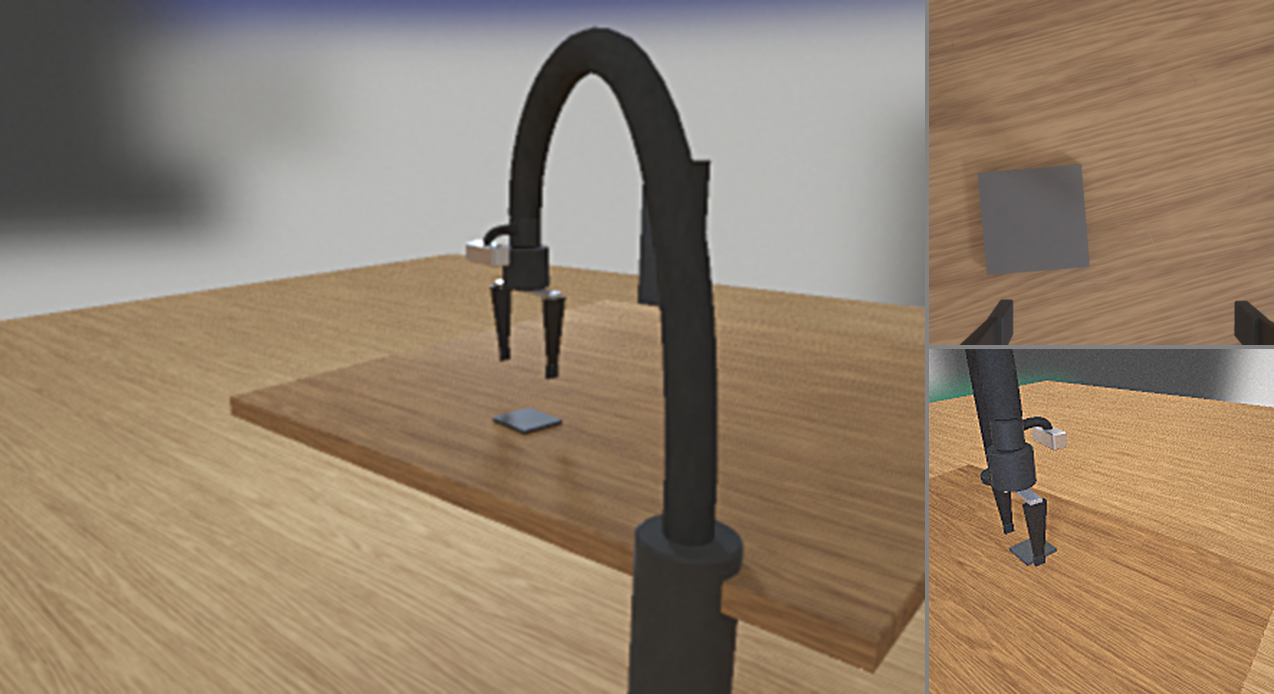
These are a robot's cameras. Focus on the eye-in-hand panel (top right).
the tile at <1034, 219> observed depth	0.194 m
depth at the surface at <1167, 40>	0.199 m
the surface at <1039, 62> / the tile at <1034, 219> distance	0.096 m
viewer distance to the surface at <1039, 62>	0.197 m
depth to the surface at <987, 179>	0.192 m
the surface at <961, 68> camera distance	0.196 m
the surface at <977, 266> depth from viewpoint	0.201 m
